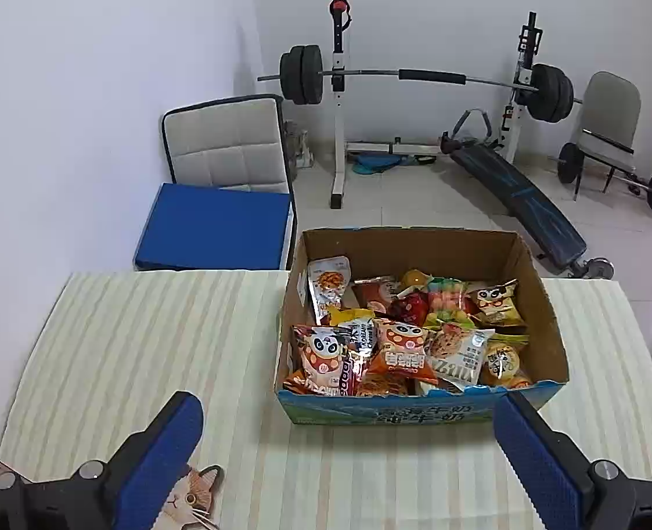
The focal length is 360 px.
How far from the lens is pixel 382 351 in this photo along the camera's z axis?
1.296 feet

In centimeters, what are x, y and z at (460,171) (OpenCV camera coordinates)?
(80.9, -58.1, 202.3)

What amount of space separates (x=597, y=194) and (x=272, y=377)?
2.386 metres

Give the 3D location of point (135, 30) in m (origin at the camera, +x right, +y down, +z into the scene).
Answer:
(-0.541, -0.661, 0.732)

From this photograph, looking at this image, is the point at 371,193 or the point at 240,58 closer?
the point at 240,58

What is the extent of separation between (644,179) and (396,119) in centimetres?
193.3

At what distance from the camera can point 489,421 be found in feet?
1.286

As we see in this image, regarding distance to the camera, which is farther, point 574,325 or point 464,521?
point 574,325

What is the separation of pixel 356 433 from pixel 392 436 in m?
0.045

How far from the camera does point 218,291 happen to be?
1.930 feet

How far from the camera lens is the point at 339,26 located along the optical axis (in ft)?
4.617

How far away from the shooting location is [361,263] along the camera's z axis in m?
0.537

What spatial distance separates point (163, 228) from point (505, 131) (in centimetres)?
179.9

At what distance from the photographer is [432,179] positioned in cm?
197.6

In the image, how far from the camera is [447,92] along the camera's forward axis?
1.779 meters

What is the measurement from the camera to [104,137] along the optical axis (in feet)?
2.380

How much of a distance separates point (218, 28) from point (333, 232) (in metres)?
1.298

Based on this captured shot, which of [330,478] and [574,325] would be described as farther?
[574,325]

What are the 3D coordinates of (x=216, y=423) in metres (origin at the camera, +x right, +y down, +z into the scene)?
(-0.149, 0.208, 0.426)

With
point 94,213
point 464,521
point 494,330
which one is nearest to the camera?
point 464,521

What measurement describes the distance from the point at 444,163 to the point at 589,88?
109.1 cm

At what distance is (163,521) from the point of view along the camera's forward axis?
328mm

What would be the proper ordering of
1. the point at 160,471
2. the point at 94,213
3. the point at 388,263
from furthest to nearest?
the point at 94,213, the point at 388,263, the point at 160,471
